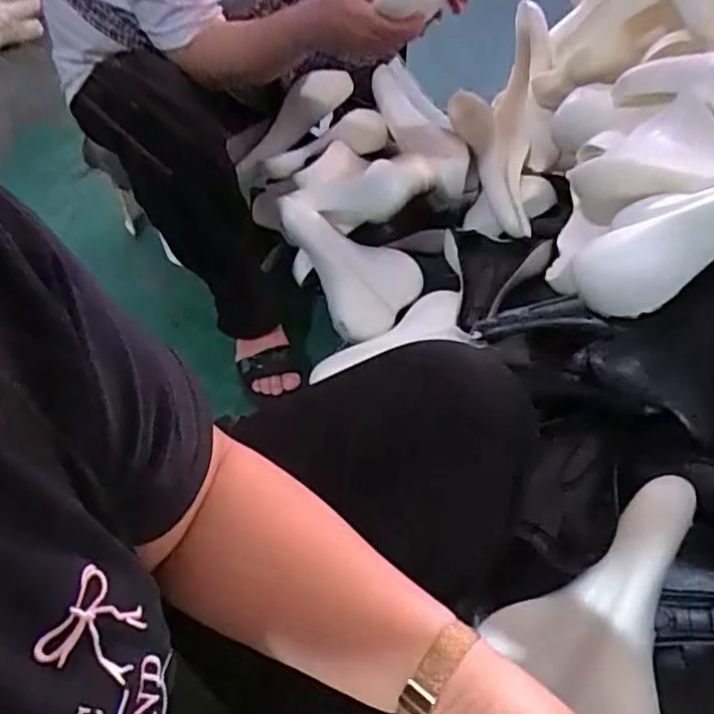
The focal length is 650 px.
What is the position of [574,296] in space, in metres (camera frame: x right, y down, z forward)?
(0.244, -0.068, 0.722)

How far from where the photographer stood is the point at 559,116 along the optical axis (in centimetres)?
92.8

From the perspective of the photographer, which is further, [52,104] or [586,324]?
[52,104]

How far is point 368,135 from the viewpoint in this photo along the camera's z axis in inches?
37.67

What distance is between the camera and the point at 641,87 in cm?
76.0

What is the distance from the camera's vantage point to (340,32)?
2.468 ft

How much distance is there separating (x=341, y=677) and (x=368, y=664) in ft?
0.064

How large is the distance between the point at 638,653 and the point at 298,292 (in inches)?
27.05

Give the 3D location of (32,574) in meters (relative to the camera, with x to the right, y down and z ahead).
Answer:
(-0.113, 0.076, 0.225)

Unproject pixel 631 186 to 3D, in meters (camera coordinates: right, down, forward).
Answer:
(0.290, -0.181, 0.684)

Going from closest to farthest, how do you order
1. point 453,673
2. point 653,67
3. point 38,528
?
point 38,528 < point 453,673 < point 653,67

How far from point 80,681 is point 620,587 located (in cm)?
43.7

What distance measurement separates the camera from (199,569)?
33.8 centimetres

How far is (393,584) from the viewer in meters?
0.343

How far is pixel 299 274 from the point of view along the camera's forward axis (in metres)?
1.000

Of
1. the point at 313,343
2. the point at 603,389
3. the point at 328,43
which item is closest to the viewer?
the point at 603,389

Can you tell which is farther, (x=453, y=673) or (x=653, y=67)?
(x=653, y=67)

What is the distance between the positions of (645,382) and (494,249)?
0.389 m

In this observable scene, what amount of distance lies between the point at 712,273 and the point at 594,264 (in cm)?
12.1

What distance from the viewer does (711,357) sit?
579mm

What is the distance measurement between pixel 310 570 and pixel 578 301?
19.53 inches

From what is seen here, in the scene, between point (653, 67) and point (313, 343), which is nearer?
point (653, 67)

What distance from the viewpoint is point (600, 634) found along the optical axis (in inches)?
20.57
